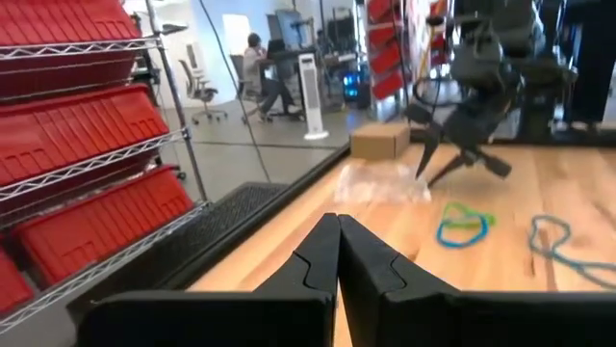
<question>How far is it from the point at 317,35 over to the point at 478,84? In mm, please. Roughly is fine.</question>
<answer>The vector from the point at 317,35 to the point at 478,84 has a length of 4135 mm.</answer>
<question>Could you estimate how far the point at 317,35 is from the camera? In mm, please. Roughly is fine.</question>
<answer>Along the camera's viewing axis, the point at 317,35 is 4156 mm out.</answer>
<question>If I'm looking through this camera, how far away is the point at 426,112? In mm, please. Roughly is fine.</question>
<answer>The camera depth at the point at 426,112 is 492 mm.</answer>
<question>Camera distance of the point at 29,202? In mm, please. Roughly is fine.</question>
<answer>The point at 29,202 has a depth from the camera of 917 mm.</answer>
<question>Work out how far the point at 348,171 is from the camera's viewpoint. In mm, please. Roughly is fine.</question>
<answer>Along the camera's viewing axis, the point at 348,171 is 636 mm out.</answer>
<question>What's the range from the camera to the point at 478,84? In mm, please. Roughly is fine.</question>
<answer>Along the camera's viewing axis, the point at 478,84 is 416 mm out.</answer>
